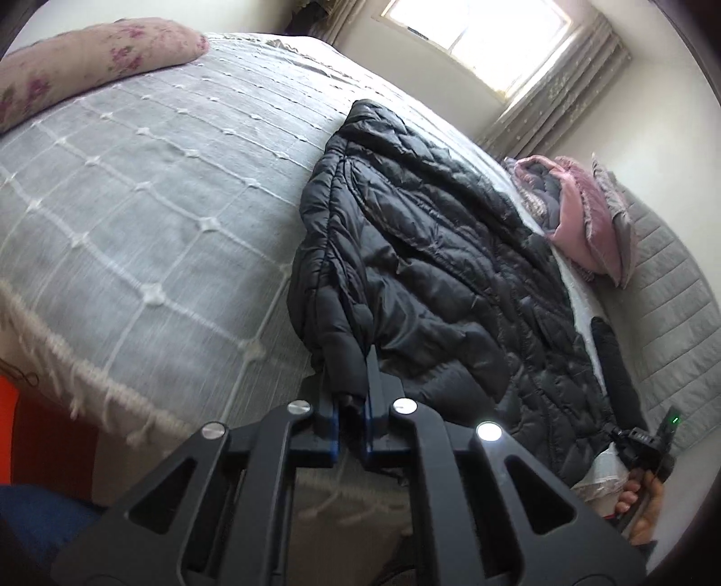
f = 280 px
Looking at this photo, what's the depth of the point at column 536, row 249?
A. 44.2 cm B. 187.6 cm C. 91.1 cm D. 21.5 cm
A. 44.2 cm

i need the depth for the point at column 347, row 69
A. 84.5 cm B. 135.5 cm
A. 84.5 cm

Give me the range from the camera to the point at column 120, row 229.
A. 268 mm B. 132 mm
B. 132 mm

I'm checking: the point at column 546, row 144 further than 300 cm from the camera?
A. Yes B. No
B. No

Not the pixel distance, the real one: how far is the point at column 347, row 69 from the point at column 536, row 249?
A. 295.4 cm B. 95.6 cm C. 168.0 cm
B. 95.6 cm

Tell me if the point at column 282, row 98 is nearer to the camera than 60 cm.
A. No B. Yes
B. Yes

